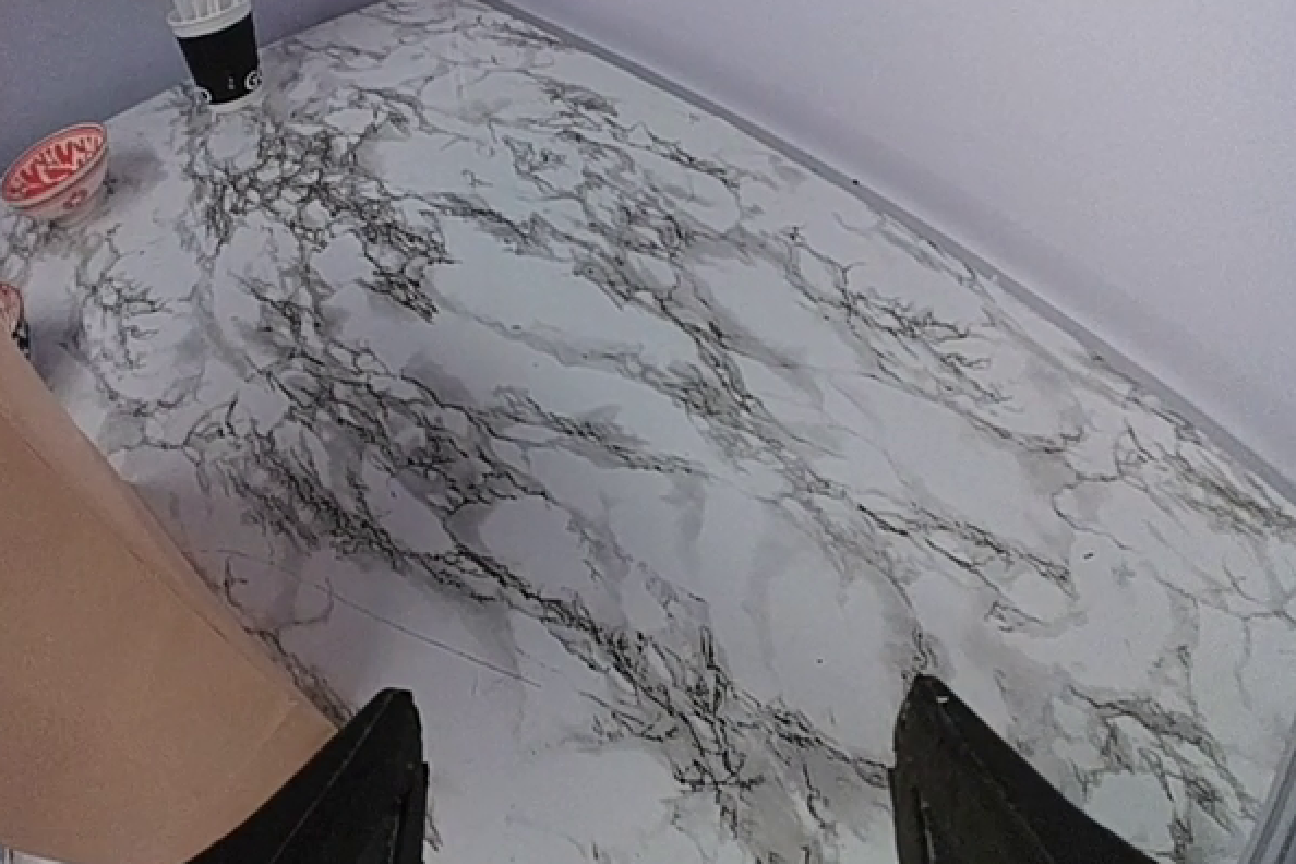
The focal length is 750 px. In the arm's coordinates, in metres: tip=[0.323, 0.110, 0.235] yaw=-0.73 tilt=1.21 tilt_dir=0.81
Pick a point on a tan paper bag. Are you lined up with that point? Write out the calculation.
Tan paper bag: pixel (134, 725)
Where the gripper would land if it went straight down: (624, 861)
Gap right in the picture ≈ -0.156 m
Gap up in the picture ≈ 0.011 m
Picture right, in the arm's axes = (cos(yaw), sin(yaw)) = (cos(-0.73), sin(-0.73)) = (0.745, -0.667)
Picture up, in the arm's axes = (-sin(yaw), cos(yaw)) = (0.667, 0.745)
Move = gap right × picture right + gap up × picture up = -0.156 × (0.745, -0.667) + 0.011 × (0.667, 0.745) = (-0.109, 0.112) m
New position = tip + move = (0.323, 0.110) + (-0.109, 0.112) = (0.214, 0.222) m
Distance to move = √((-0.109)² + 0.112²) = 0.156 m
Lined up (within 0.02 m)? 0.156 ≥ 0.02, so no
